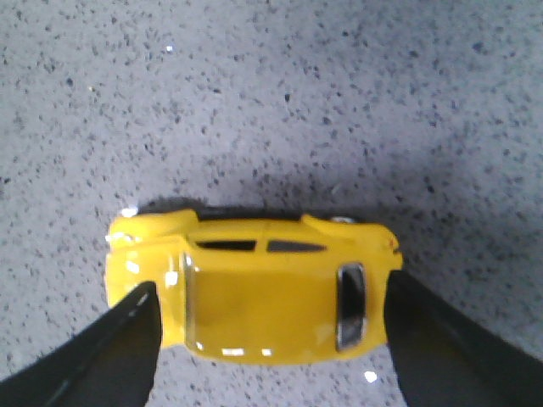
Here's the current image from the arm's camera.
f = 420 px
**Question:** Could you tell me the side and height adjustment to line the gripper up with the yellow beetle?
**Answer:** About 0.004 m left and 0.001 m up.

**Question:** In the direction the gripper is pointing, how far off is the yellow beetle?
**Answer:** Still 0.007 m.

